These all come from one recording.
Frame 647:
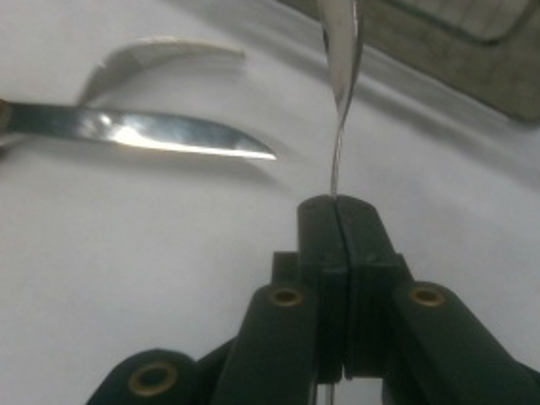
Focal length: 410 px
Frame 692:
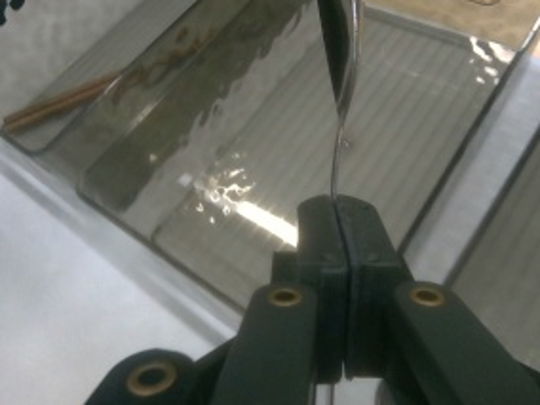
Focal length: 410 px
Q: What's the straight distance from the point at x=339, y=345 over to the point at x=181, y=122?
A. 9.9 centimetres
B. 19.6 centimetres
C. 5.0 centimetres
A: B
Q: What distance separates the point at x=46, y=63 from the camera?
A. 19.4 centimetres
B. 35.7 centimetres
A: B
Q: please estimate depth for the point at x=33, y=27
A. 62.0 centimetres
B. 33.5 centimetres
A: B
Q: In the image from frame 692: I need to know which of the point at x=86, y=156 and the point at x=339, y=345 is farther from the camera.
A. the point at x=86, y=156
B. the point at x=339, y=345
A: A
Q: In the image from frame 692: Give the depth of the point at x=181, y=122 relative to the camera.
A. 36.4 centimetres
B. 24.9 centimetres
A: B
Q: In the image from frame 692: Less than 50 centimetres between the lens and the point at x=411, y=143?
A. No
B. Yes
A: B
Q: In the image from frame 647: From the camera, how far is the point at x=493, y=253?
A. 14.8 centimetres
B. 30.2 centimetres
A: A
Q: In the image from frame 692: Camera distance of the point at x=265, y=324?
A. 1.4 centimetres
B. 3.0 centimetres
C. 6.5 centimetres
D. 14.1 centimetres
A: C
